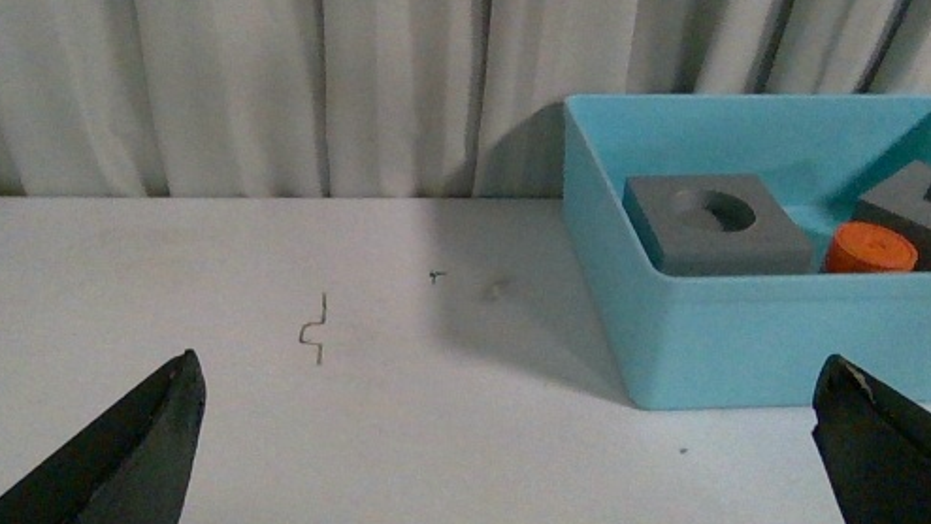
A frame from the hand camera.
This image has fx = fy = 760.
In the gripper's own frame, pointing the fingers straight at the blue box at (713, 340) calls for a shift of 14.7 cm right and 19.7 cm down.
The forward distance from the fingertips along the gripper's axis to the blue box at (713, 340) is 23.7 cm.
